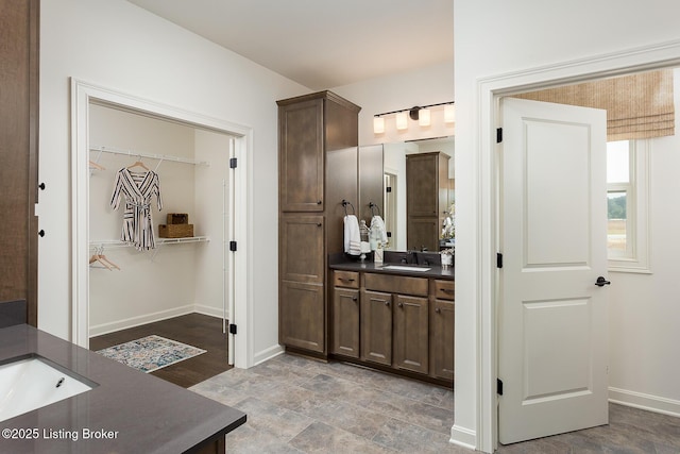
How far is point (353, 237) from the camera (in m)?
3.637
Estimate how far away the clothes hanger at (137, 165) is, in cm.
464.5
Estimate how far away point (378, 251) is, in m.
3.695
